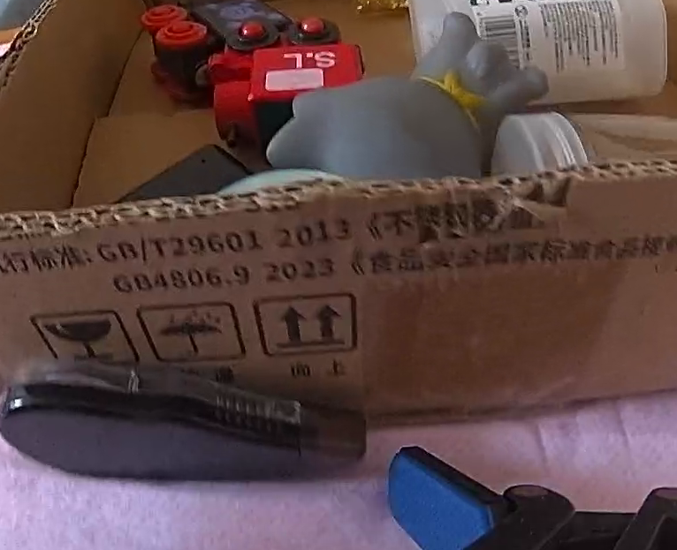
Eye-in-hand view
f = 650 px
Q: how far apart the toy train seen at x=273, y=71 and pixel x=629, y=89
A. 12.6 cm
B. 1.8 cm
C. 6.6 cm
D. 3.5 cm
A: A.
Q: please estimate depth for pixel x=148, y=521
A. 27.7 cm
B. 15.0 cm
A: B.
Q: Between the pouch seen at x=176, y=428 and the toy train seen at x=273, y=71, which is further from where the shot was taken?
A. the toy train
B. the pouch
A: A.
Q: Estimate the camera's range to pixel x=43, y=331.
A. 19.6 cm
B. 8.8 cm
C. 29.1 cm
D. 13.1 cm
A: D.
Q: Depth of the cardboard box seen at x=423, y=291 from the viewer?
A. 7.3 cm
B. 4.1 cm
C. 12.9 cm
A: C.
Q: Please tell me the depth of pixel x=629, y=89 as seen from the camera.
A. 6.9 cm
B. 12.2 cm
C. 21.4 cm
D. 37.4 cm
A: C.
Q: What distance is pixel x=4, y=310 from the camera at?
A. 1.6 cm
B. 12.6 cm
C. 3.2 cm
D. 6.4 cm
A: B.
